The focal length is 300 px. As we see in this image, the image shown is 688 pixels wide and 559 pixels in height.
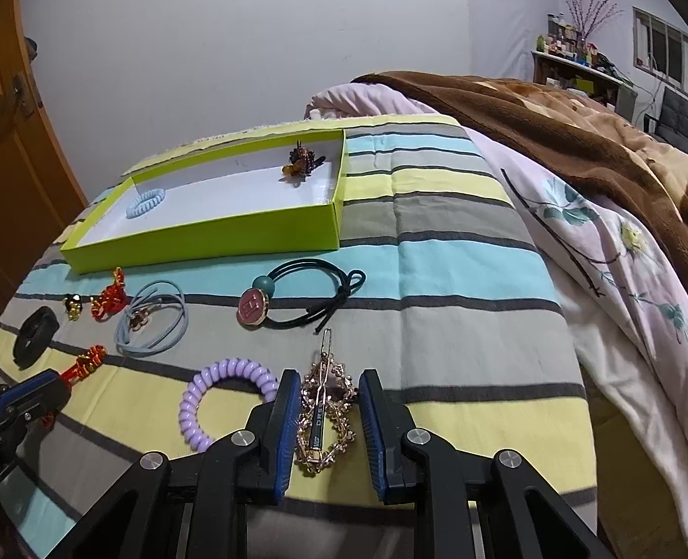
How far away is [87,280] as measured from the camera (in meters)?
0.214

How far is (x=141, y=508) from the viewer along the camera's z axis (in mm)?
41

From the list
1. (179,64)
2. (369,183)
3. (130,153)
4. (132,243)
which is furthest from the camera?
(130,153)

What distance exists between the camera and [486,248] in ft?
0.585

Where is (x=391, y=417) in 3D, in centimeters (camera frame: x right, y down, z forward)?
(1.5, 4.2, 8.6)

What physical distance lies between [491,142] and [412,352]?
41.1 centimetres

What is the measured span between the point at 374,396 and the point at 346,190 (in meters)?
0.187

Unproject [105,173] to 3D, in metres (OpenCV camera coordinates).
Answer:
(-1.069, -0.517, 1.008)

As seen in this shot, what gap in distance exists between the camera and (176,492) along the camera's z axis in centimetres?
5.4

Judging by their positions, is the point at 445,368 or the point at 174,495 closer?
the point at 174,495

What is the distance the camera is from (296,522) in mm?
86

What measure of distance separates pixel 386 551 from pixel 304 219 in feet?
0.563

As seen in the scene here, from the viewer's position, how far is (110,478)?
0.093 metres

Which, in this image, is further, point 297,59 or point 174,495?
point 297,59

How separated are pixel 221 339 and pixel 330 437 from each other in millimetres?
81

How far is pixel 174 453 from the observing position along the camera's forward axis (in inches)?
4.22

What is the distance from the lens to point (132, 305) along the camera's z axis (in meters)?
0.167

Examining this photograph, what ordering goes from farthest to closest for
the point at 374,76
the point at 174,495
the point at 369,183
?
1. the point at 374,76
2. the point at 369,183
3. the point at 174,495

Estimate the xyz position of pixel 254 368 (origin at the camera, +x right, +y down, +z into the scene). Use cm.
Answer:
(-4.2, 4.2, 13.5)

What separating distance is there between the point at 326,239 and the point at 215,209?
131 mm

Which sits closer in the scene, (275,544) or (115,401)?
(275,544)

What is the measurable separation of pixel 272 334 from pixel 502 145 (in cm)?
44.6

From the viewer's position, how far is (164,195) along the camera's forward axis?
0.982ft
